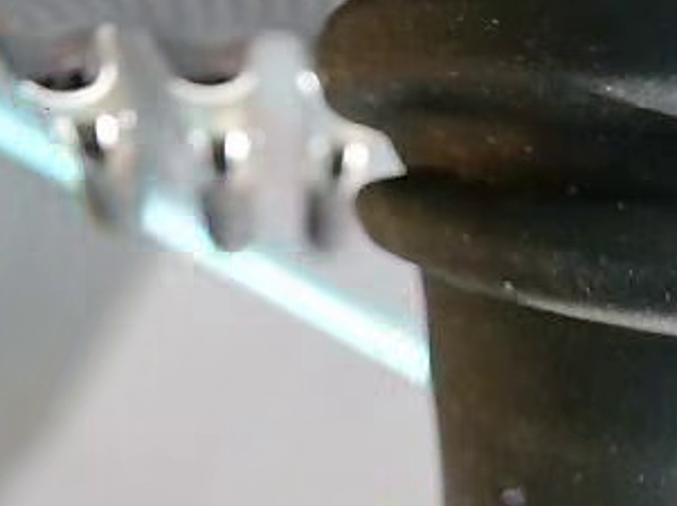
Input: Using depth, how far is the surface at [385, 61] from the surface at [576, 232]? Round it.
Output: 1 in
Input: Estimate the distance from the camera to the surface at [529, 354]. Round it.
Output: 3 in
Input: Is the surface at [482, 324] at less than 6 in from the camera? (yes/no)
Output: Yes
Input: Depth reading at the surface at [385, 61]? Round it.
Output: 3 in
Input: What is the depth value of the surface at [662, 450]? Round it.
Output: 3 in
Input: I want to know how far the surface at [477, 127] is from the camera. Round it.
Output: 3 in
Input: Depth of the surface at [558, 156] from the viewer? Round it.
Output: 3 in
